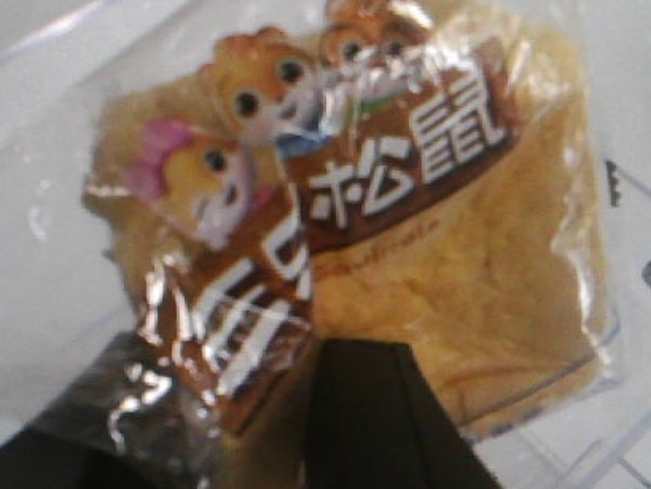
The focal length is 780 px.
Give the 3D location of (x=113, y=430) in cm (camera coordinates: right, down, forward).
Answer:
(-2.5, 2.2, 9.0)

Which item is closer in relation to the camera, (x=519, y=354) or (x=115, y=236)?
(x=115, y=236)

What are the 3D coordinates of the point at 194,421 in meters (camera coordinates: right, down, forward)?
(-0.016, 0.022, 0.095)

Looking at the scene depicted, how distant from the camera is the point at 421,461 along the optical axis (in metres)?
0.088

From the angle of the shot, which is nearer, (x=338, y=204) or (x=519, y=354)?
(x=338, y=204)

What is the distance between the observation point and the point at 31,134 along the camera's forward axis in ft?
1.011

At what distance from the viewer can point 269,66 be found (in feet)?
0.367

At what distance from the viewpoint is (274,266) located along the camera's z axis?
0.336 ft

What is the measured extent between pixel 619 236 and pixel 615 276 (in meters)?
0.018

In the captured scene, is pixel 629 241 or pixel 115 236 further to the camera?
pixel 629 241

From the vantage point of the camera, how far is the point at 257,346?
102mm

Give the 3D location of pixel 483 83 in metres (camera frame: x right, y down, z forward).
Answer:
(0.025, -0.026, 0.126)

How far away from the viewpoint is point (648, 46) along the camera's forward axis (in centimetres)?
35.9

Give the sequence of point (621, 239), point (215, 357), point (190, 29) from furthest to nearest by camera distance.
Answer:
point (190, 29) → point (621, 239) → point (215, 357)

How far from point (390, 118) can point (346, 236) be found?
0.75 inches

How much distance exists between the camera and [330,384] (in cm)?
10.4

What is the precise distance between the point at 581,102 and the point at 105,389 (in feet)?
0.309

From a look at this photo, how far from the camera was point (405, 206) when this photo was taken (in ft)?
0.404

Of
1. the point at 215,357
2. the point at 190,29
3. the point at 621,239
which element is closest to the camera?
the point at 215,357

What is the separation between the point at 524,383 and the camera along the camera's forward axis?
5.48 inches

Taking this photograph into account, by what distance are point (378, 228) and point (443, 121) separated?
1.9cm

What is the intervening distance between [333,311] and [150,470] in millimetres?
41
